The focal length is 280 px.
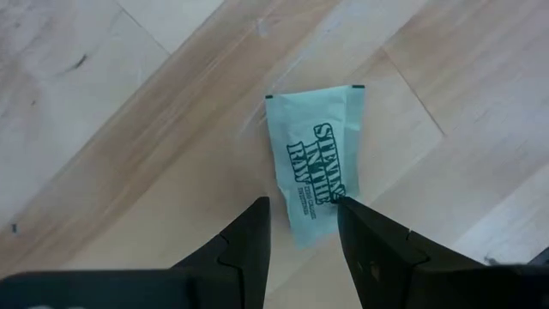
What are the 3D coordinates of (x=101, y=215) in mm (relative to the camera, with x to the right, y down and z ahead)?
(-65, 22, 103)

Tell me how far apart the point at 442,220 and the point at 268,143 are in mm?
99

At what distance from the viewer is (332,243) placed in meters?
0.129

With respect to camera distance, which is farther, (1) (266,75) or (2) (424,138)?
(2) (424,138)

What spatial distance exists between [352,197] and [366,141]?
2.4 cm

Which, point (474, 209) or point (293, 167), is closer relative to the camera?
point (293, 167)

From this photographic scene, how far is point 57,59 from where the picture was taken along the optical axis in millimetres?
85

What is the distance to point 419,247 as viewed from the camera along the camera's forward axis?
65mm

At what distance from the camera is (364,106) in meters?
0.110

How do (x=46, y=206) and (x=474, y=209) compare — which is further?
(x=474, y=209)

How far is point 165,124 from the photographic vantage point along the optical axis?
97 mm

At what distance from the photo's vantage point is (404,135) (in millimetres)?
119

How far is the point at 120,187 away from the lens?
101 millimetres

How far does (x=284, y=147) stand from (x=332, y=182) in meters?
0.024

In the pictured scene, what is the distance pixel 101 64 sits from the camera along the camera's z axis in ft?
0.287

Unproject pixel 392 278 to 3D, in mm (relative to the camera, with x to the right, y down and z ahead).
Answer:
(28, 29, 66)

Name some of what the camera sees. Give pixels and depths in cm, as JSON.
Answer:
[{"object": "table", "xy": [129, 172], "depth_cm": 10.0}, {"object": "Stevia sachet", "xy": [315, 160], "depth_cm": 10.4}]

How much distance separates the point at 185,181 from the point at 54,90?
5.0cm
